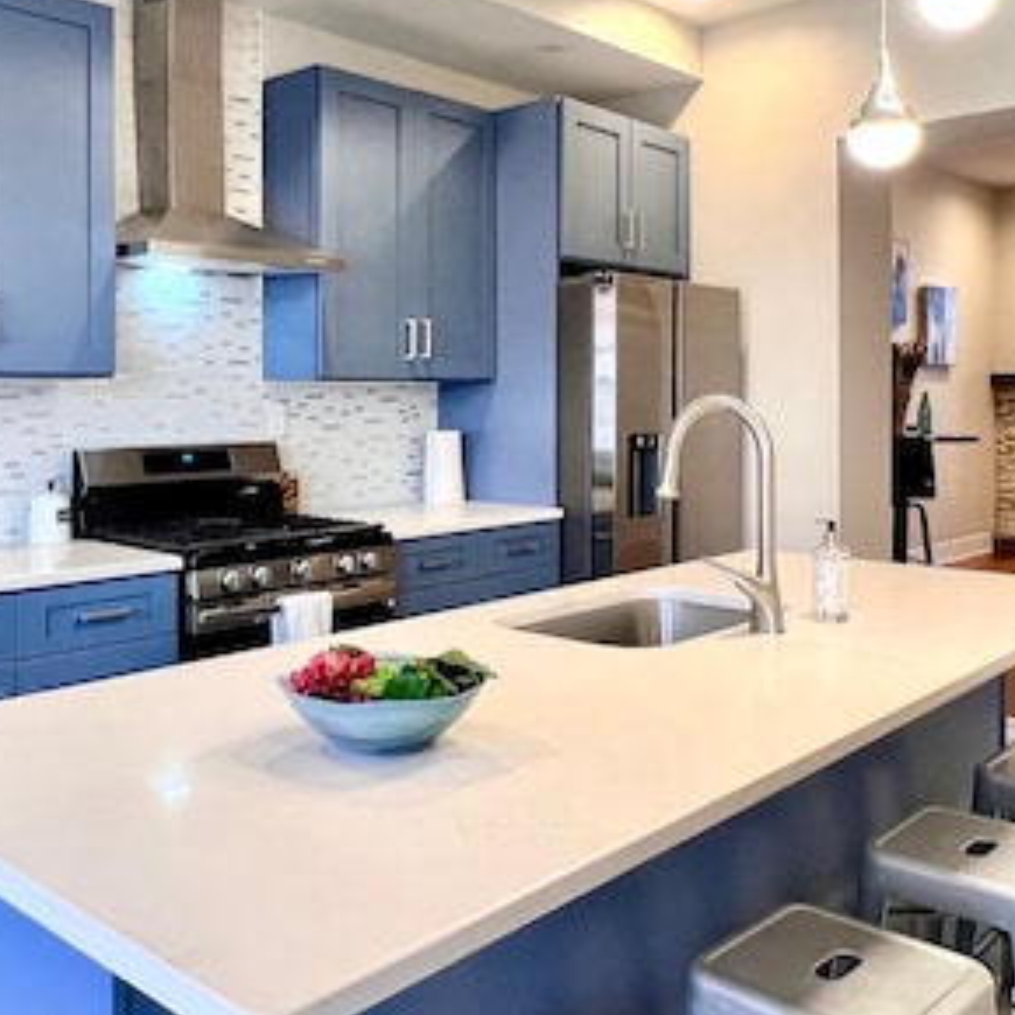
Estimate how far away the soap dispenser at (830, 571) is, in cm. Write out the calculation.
Opposite edges: (831, 519), (830, 622)
Actual size ≈ 20.7 cm
Size in the image = √((831 - 830)² + (622 - 519)²) = 103 px
Focal length ≈ 1160 px
Distance from the camera = focal length · actual size / size in the image = 1160 · 20.7 / 103 = 233.1 cm
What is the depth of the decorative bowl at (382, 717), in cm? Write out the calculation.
Opposite edges: (283, 692), (481, 691)
Actual size ≈ 24.0 cm
Size in the image = √((481 - 283)² + (692 - 691)²) = 198 px
Distance from the camera = focal length · actual size / size in the image = 1160 · 24.0 / 198 = 140.6 cm
